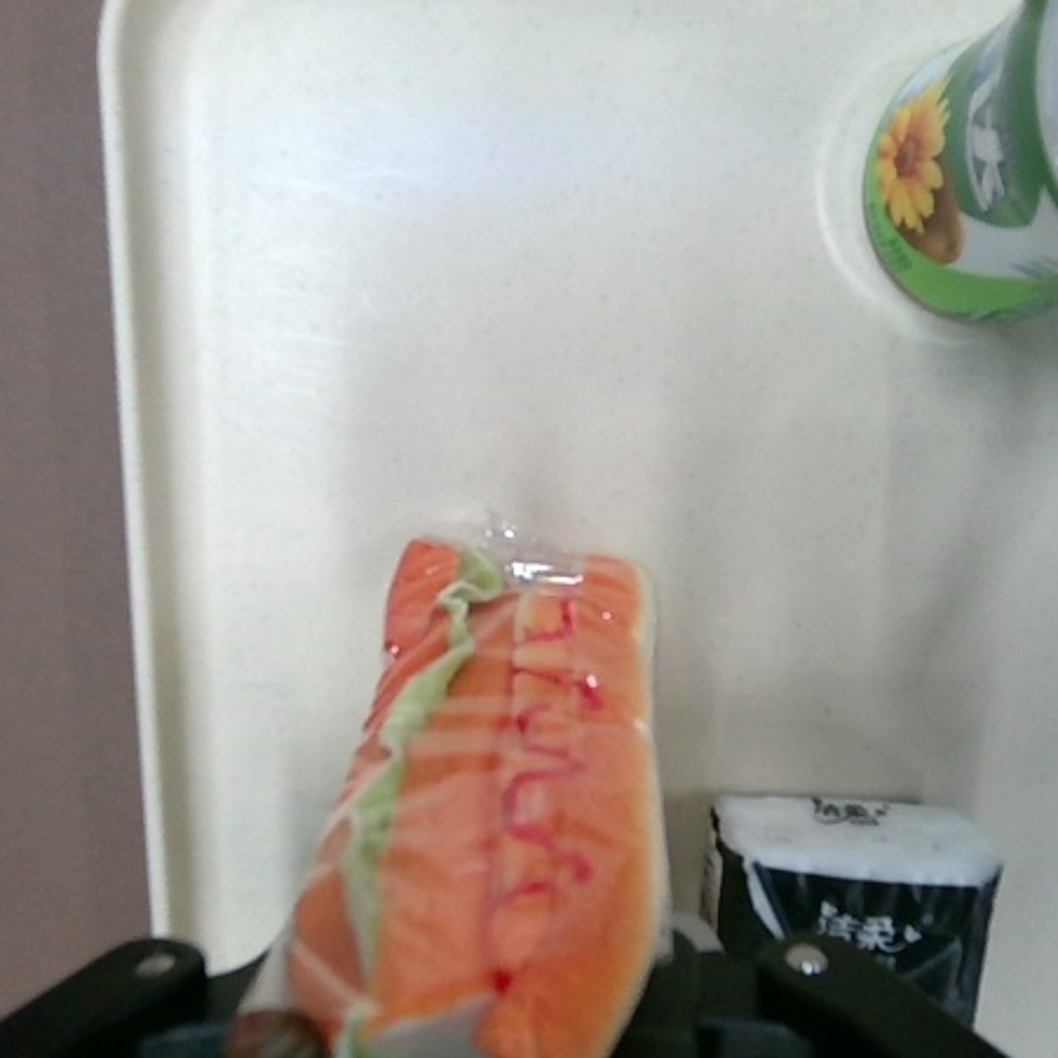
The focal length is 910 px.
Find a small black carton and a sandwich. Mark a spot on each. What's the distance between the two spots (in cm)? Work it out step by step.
Small black carton: at (859, 899), depth ≈ 16.6 cm
Sandwich: at (493, 794), depth ≈ 10.7 cm
Gap across the image ≈ 7.1 cm
Depth gap = 16.6 - 10.7 = 5.9 cm
Distance = √(gap across the image² + depth gap²) = √(7.1² + 5.9²) = 9.2 cm
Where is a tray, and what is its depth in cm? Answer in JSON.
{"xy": [404, 275], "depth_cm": 17.2}
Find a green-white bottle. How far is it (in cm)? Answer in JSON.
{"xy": [1035, 158], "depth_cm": 11.4}
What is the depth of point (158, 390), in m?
0.17
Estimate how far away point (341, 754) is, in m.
0.19
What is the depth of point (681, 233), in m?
0.17
